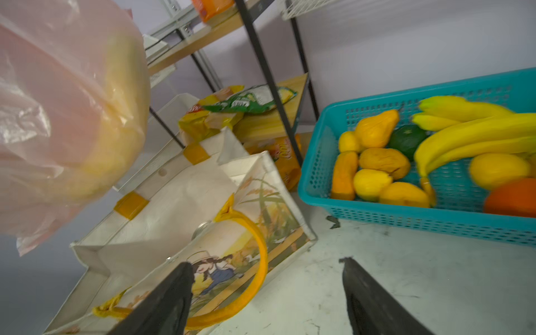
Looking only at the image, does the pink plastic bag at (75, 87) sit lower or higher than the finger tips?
higher
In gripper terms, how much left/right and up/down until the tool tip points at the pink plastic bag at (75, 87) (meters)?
left: 0.141 m and up: 0.071 m
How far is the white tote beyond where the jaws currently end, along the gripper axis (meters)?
0.157 m
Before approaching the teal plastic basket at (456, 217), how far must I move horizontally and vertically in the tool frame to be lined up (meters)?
right: 0.219 m and down: 0.059 m
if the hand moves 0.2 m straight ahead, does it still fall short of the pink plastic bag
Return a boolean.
false
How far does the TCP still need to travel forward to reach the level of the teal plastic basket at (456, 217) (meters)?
0.099 m
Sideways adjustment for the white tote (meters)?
left: 0.223 m
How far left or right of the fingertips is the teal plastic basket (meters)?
right: 0.219 m
